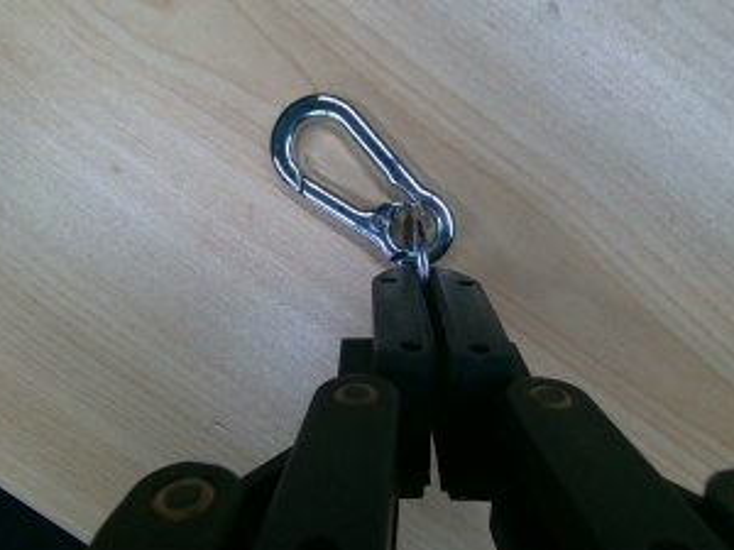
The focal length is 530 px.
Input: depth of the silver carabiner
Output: Looks like 12.3 cm.
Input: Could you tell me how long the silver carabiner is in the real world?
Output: Looks like 4.9 cm.
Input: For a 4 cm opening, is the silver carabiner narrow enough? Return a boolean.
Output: True
